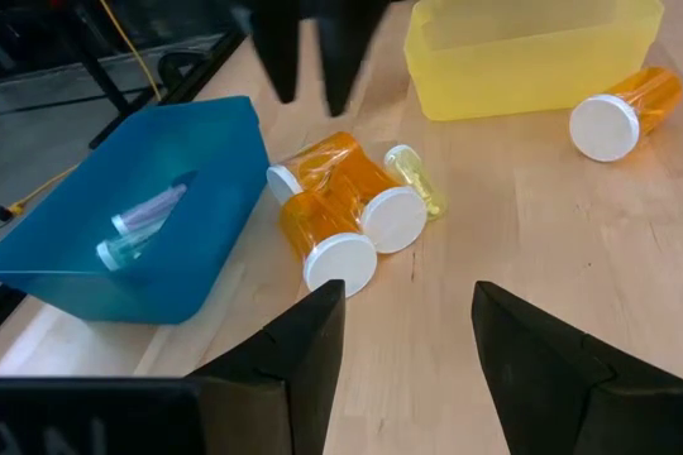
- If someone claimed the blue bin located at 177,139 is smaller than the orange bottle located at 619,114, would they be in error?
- yes
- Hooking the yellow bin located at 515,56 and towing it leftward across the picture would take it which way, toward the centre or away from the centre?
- toward the centre
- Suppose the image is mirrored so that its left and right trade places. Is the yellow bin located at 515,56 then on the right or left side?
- left
